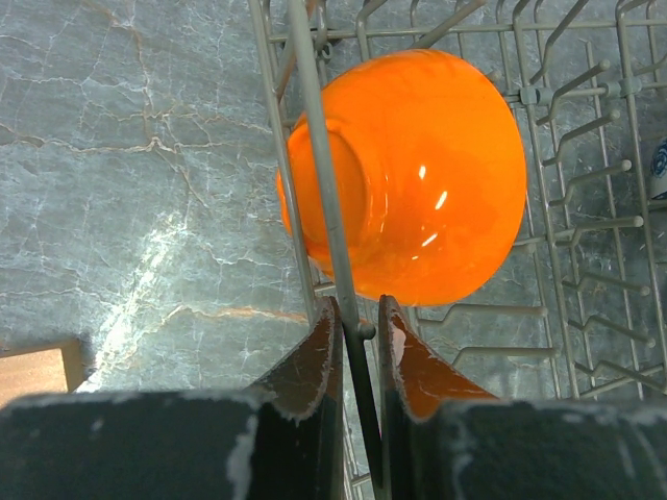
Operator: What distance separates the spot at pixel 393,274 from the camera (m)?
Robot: 0.174
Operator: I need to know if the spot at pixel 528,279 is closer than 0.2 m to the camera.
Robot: Nope.
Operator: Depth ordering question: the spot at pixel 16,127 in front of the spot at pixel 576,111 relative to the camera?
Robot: Yep.
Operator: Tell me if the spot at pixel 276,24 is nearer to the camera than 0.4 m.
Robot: Yep.
